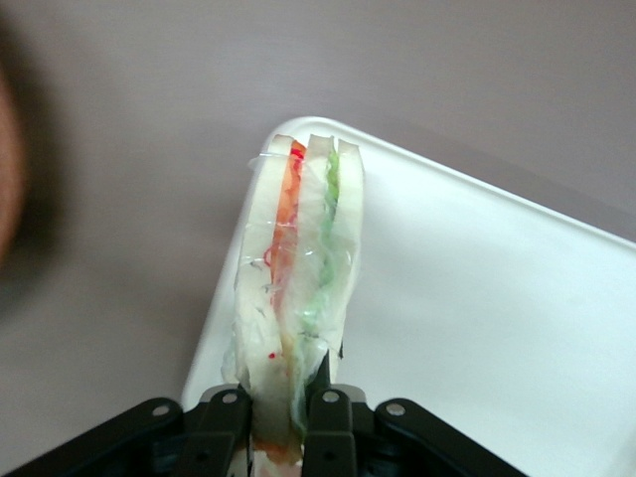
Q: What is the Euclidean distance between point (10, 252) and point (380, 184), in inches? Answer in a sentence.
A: The 3D distance between point (10, 252) and point (380, 184) comes to 11.0 inches.
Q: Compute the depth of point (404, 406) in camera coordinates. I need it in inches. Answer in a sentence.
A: The range from the camera to point (404, 406) is 4.3 inches.
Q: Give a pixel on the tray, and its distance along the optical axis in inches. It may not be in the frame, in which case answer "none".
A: (477, 299), 11.6 inches
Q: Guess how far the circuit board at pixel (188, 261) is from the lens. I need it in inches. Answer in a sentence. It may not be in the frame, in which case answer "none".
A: none
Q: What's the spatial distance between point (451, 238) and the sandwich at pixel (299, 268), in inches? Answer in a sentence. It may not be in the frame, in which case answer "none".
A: Measured in 3D, the distance from point (451, 238) to the sandwich at pixel (299, 268) is 7.3 inches.
